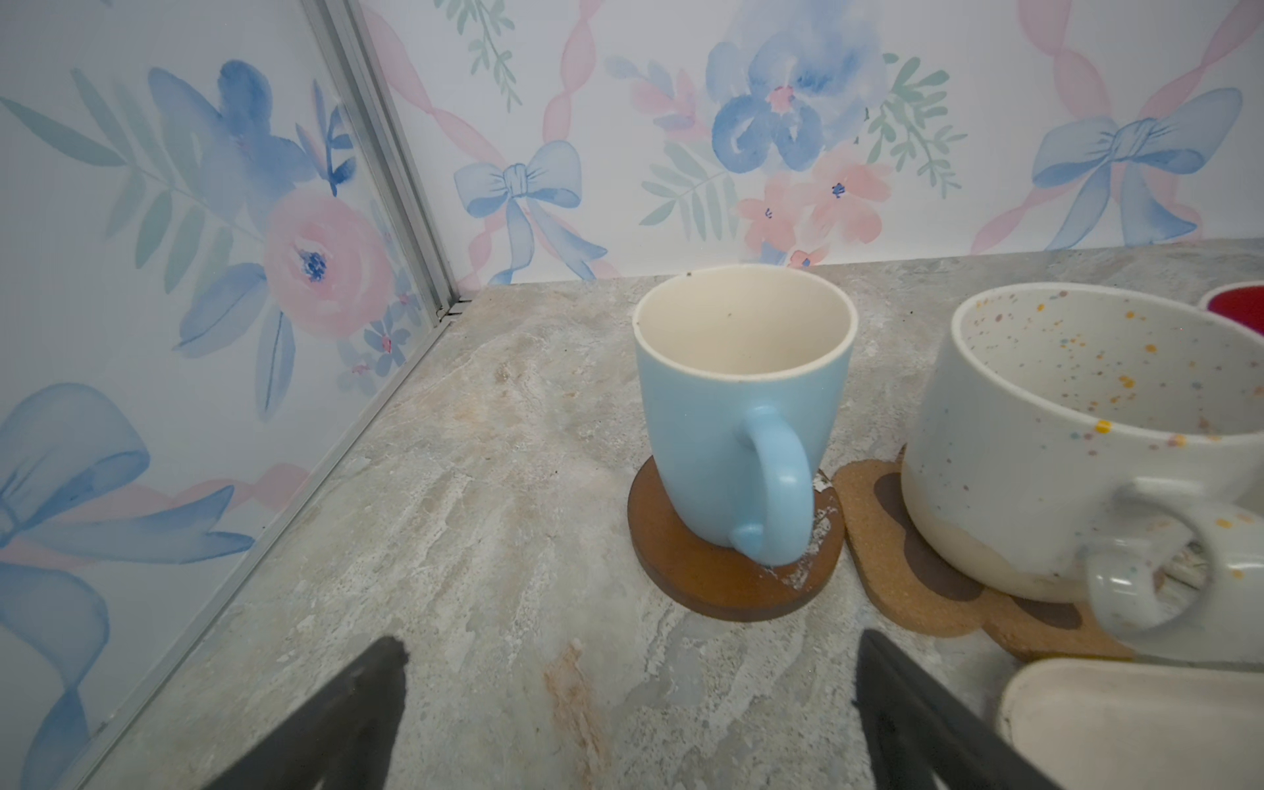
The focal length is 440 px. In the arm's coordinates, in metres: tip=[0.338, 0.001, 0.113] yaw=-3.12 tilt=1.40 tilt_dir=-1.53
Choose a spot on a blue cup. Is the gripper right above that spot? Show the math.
Blue cup: pixel (742, 410)
Where the gripper would land: below the image
Gap right in the image ≈ 0.043 m
Gap up in the image ≈ 0.069 m
Image right, in the arm's axes = (cos(yaw), sin(yaw)) = (cos(-3.12), sin(-3.12)) = (-1.000, -0.022)
Image up, in the arm's axes = (-sin(yaw), cos(yaw)) = (0.022, -1.000)
Move = gap right × image right + gap up × image up = 0.043 × (-1.000, -0.022) + 0.069 × (0.022, -1.000) = (-0.041, -0.070) m
New position = tip + move = (0.338, 0.001) + (-0.041, -0.070) = (0.297, -0.069) m
Length of the move = √((-0.041)² + (-0.070)²) = 0.081 m
Lined up (within 0.02 m)? 0.081 ≥ 0.02, so no
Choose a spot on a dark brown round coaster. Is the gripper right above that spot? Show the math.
Dark brown round coaster: pixel (690, 581)
Where the gripper would land: below the image
Gap right in the image ≈ 0.022 m
Gap up in the image ≈ 0.074 m
Image right, in the arm's axes = (cos(yaw), sin(yaw)) = (cos(-3.12), sin(-3.12)) = (-1.000, -0.022)
Image up, in the arm's axes = (-sin(yaw), cos(yaw)) = (0.022, -1.000)
Move = gap right × image right + gap up × image up = 0.022 × (-1.000, -0.022) + 0.074 × (0.022, -1.000) = (-0.020, -0.074) m
New position = tip + move = (0.338, 0.001) + (-0.020, -0.074) = (0.318, -0.073) m
Length of the move = √((-0.020)² + (-0.074)²) = 0.077 m
Lined up (within 0.02 m)? 0.077 ≥ 0.02, so no
